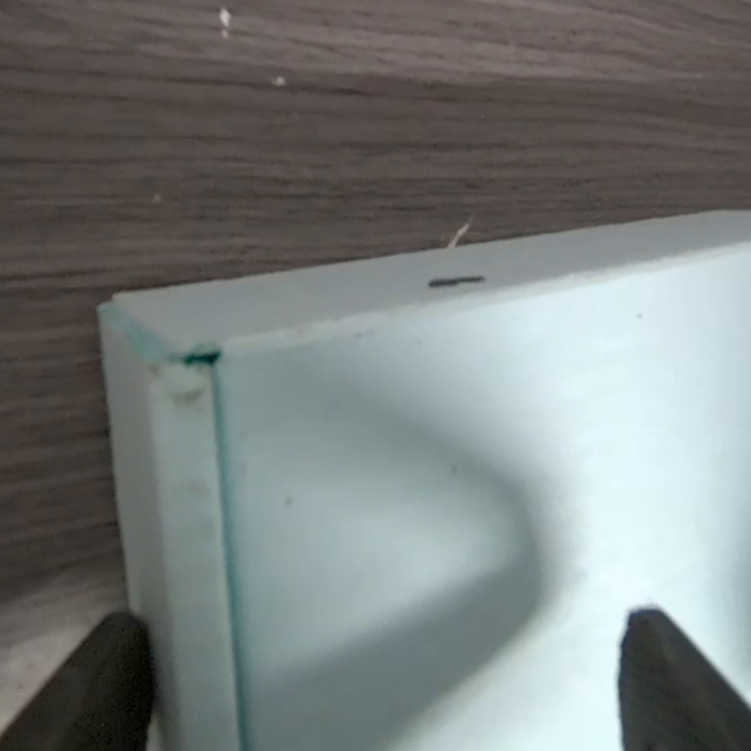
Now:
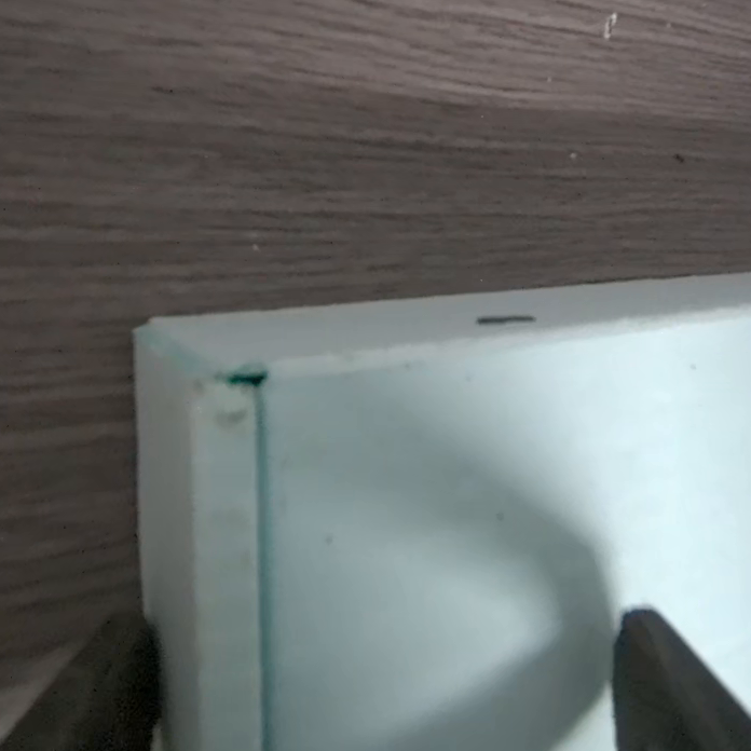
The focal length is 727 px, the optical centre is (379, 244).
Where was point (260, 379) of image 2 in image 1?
moved
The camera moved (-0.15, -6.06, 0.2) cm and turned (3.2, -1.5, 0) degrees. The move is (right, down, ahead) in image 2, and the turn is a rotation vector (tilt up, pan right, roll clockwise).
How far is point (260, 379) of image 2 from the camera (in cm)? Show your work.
In image 1: it moved, so can't triangulate
Estimated depth ≈ 7.6 cm
